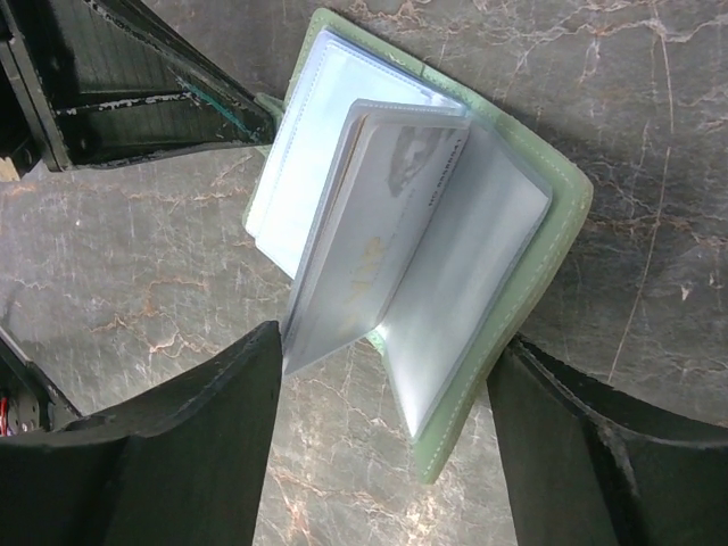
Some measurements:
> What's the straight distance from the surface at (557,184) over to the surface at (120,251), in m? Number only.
0.300
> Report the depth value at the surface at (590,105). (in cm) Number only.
14.2
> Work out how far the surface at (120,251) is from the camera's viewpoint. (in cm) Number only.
33.7
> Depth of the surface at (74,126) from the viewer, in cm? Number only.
19.0
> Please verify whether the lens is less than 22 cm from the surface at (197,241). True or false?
false
